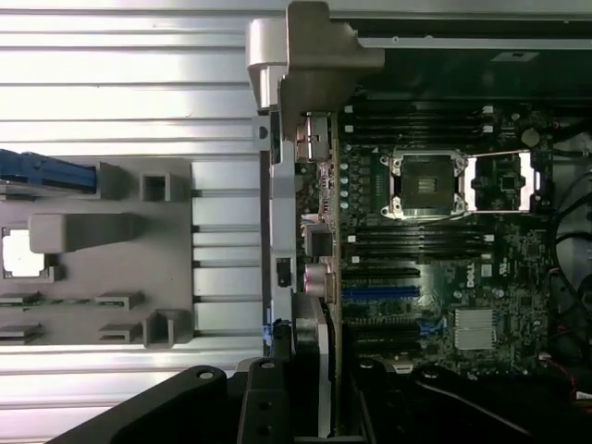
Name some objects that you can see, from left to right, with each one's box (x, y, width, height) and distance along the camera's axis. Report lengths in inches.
1. white CPU chip: [2, 229, 43, 49]; 15.1 in
2. open computer chassis: [248, 2, 342, 420]; 15.4 in
3. green computer motherboard: [321, 99, 233, 277]; 15.6 in

